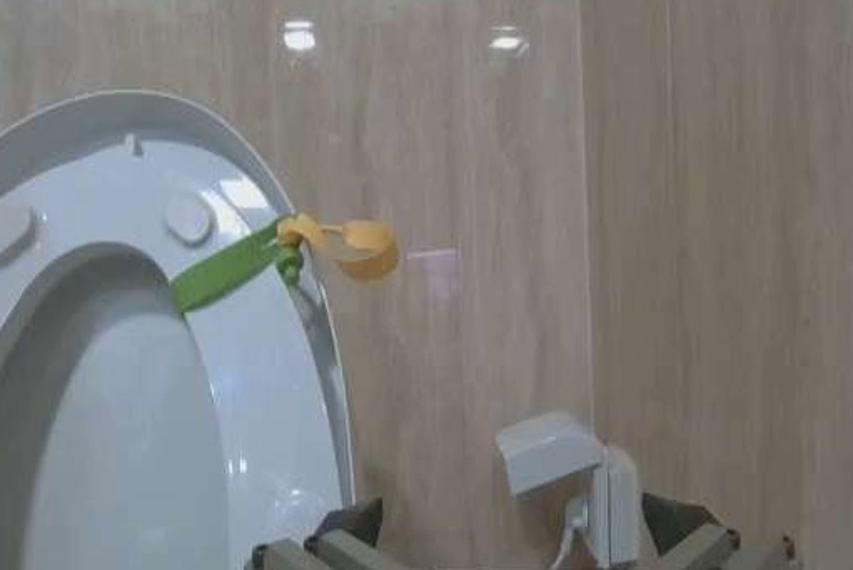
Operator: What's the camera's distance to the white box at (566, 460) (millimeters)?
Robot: around 659 millimeters
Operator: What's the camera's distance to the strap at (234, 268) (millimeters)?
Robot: around 426 millimeters
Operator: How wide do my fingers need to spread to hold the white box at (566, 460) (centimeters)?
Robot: around 8.0 centimeters
